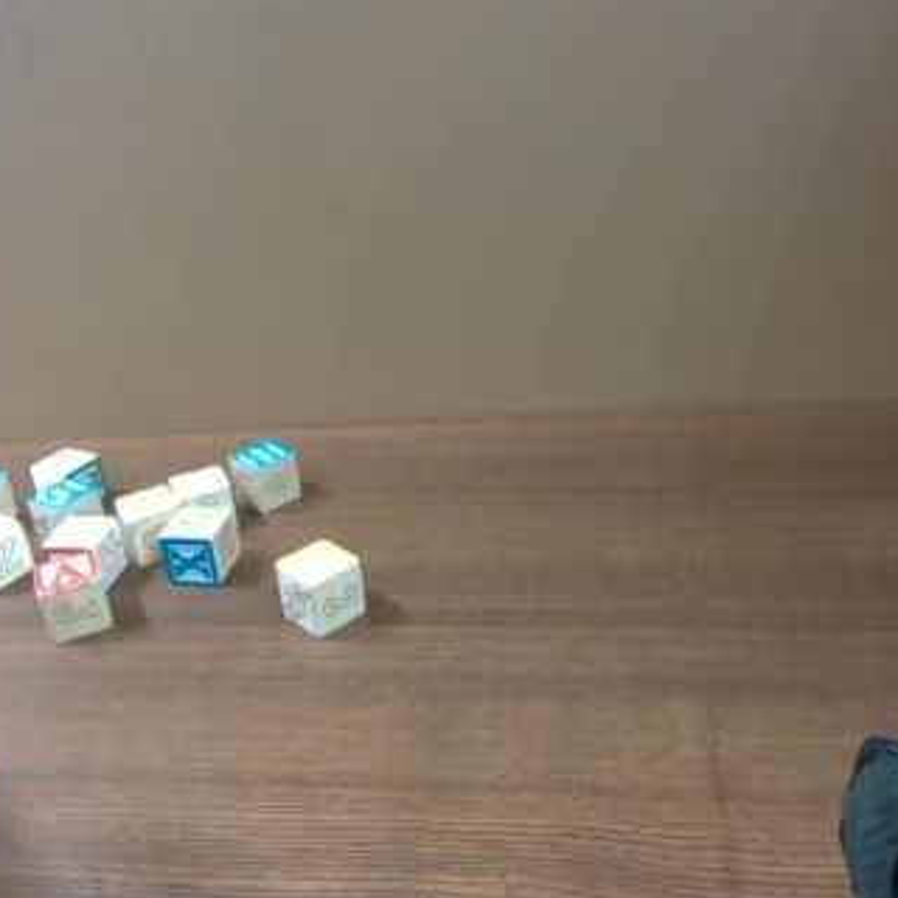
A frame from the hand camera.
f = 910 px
(1) Rotating the image by a half turn, which half holds the pale cube at (144, 509), left or right?
Solution: right
(2) Suppose two copies of the pale cube at (144, 509) slid sideways at the same speed in opposite directions. Which way, left or right, is the one that exits the photo first going?
Solution: left
